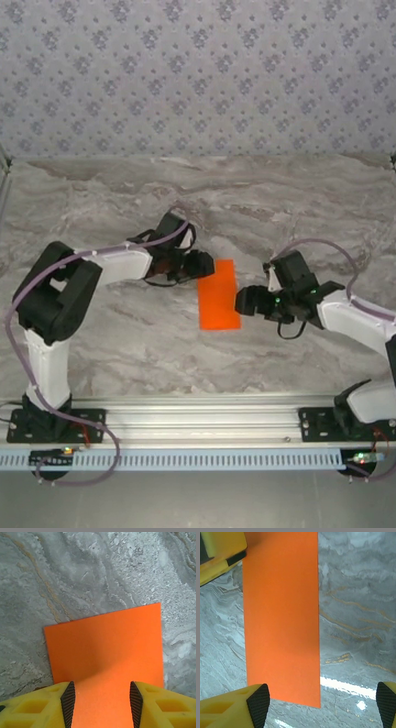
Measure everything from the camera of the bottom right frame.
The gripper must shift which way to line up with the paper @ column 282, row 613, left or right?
left

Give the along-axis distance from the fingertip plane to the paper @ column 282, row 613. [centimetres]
around 7.5 centimetres

